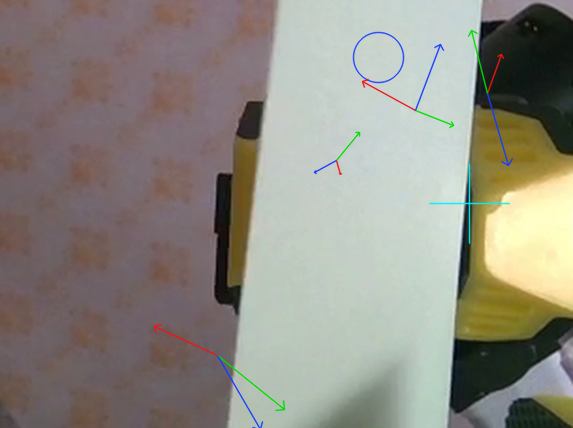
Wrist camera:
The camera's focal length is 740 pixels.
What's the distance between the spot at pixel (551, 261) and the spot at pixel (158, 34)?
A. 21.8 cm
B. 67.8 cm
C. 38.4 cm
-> B
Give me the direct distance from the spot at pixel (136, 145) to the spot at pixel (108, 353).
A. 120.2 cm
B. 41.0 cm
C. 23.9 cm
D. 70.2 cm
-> C
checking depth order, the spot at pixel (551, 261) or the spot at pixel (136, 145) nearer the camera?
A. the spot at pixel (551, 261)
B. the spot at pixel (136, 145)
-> A
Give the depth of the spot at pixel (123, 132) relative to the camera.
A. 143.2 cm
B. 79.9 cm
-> B
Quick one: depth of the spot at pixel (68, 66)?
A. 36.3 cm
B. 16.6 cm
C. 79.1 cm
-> C
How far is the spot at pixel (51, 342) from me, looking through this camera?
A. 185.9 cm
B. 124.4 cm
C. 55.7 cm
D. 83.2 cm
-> D
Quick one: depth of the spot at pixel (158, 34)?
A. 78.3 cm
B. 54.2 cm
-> A
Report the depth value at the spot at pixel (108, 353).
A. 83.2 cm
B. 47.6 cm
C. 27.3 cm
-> A
